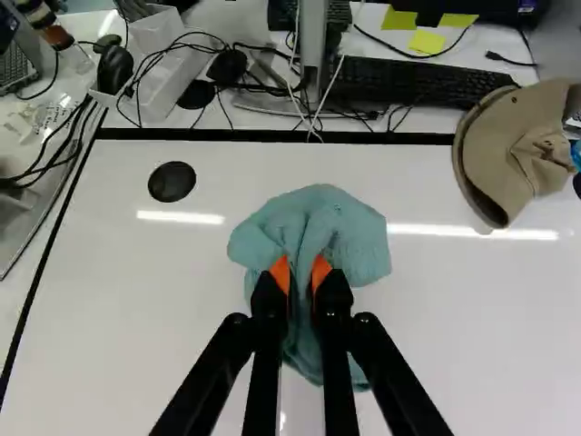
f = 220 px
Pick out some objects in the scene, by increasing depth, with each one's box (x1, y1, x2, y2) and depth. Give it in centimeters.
1. yellow sticky note: [438, 14, 479, 28], 38.4 cm
2. beige hat: [452, 80, 575, 228], 40.2 cm
3. black round disc: [148, 161, 197, 203], 40.5 cm
4. yellow sticky note: [381, 5, 418, 30], 41.0 cm
5. black computer mouse: [97, 45, 134, 95], 41.1 cm
6. black keyboard: [329, 56, 515, 110], 45.1 cm
7. black computer mouse: [206, 50, 248, 84], 46.6 cm
8. black round disc: [177, 80, 215, 110], 47.2 cm
9. yellow sticky note: [409, 29, 446, 54], 53.2 cm

